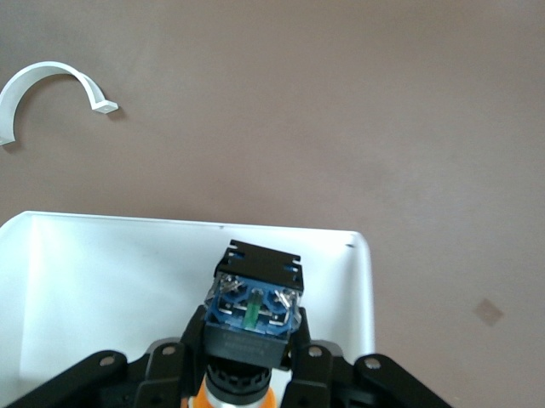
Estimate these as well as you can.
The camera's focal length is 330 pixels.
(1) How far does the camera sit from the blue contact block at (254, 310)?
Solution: 13.4 centimetres
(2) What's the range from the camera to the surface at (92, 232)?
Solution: 25.6 centimetres
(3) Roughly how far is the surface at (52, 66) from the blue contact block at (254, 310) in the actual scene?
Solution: 51.5 centimetres
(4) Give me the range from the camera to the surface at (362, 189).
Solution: 43.3 centimetres
